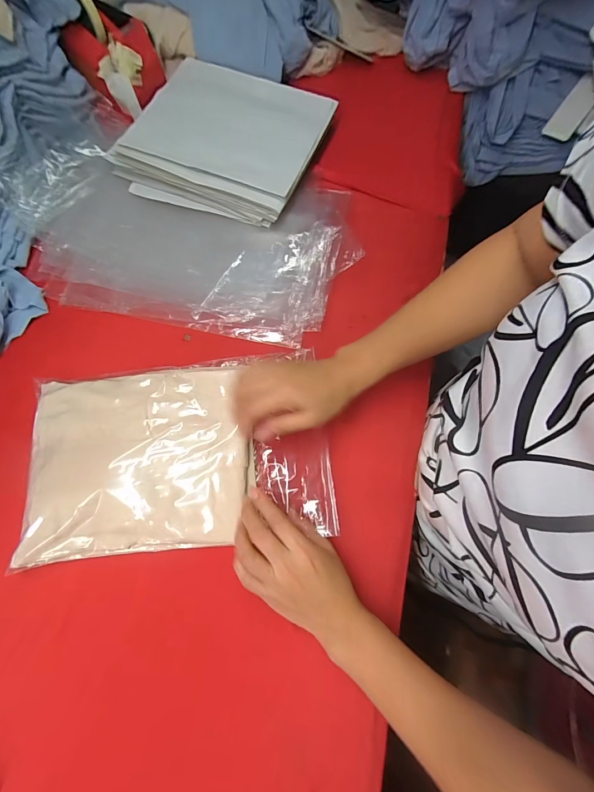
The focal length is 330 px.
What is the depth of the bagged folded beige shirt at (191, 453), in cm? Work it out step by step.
Opposite edges: (27, 484), (329, 451)
Physical size ≈ 34.6 cm
Apparent size = √((329 − 27)² + (484 − 451)²) = 304 px
Depth = focal length × physical size ÷ apparent size = 330 × 34.6 ÷ 304 = 37.6 cm
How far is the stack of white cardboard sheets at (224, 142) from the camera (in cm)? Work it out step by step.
Opposite edges: (133, 122), (306, 171)
Physical size ≈ 26.2 cm
Apparent size = √((306 − 133)² + (171 − 122)²) = 180 px
Depth = focal length × physical size ÷ apparent size = 330 × 26.2 ÷ 180 = 48.0 cm
